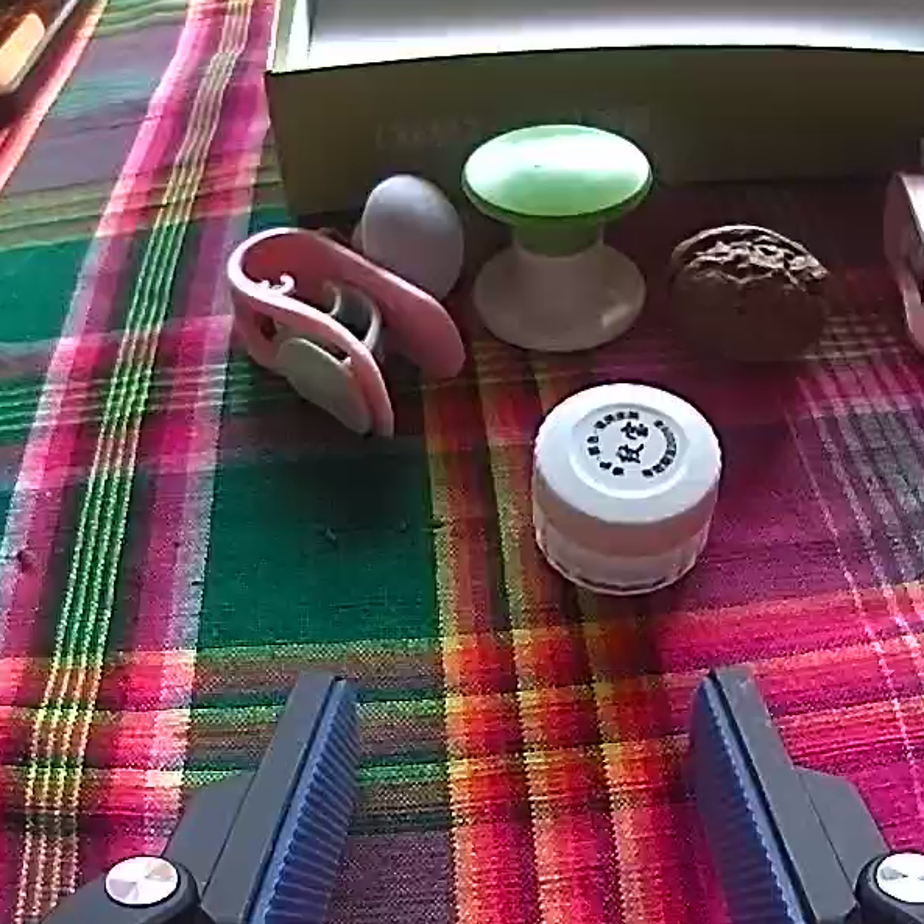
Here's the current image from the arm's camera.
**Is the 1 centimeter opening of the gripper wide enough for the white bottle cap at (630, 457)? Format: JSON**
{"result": false}

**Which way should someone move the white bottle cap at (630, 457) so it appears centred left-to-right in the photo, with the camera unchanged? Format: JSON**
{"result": "left"}

